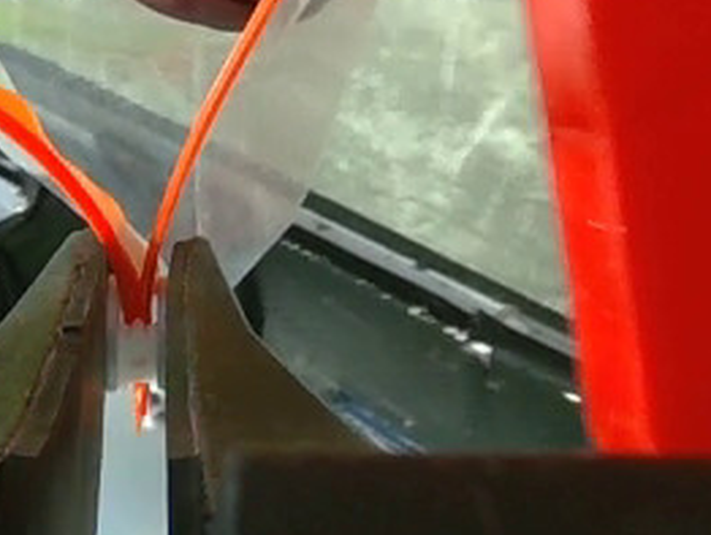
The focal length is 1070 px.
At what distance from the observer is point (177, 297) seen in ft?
0.384

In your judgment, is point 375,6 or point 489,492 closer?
point 489,492

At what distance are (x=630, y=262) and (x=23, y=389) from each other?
11.3 centimetres

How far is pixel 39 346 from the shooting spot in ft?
0.323

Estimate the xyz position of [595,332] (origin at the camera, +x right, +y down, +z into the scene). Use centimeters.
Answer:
(3.9, 1.0, 18.8)

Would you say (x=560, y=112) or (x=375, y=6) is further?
(x=375, y=6)

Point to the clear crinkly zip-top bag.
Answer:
(101,93)

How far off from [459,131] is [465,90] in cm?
1.4

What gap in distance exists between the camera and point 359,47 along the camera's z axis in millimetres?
321

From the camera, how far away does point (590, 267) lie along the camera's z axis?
18.1 centimetres

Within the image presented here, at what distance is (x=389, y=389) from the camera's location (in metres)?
0.396

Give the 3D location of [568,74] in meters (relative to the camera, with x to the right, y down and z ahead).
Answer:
(0.032, -0.029, 0.166)

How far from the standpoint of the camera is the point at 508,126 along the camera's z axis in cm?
29.5

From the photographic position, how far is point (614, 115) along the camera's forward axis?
0.166 m

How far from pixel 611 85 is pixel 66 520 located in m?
0.117

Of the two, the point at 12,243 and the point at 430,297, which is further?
the point at 12,243

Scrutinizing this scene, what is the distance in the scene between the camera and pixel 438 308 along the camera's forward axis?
0.357m

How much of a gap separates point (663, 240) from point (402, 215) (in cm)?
17.3
